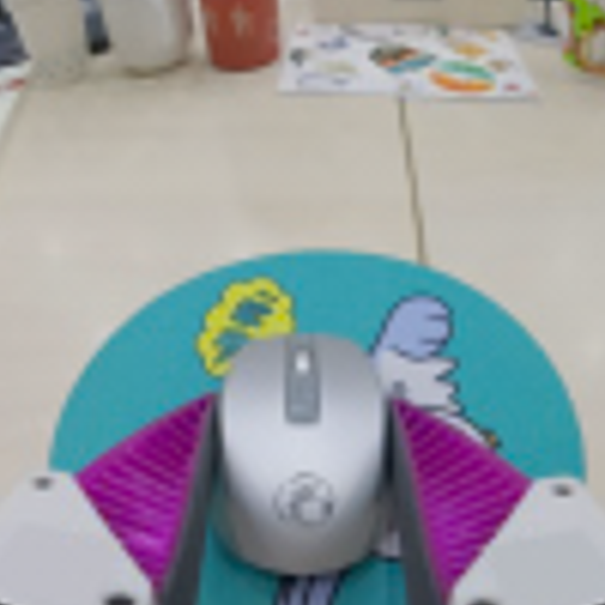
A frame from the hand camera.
estimated depth of the spot at pixel (402, 45): 43.2 cm.
the spot at pixel (184, 142) vs the spot at pixel (232, 456) depth delta: 20.5 cm.
larger camera distance the spot at pixel (335, 408) or the spot at pixel (148, 263): The spot at pixel (148, 263).
camera depth of the spot at pixel (444, 601): 7.8 cm.
depth to the spot at pixel (63, 220): 30.6 cm.
the spot at pixel (444, 601) to the spot at pixel (232, 456) straight line: 8.2 cm.
3D distance between the spot at pixel (402, 45) and the spot at pixel (184, 142): 22.6 cm.
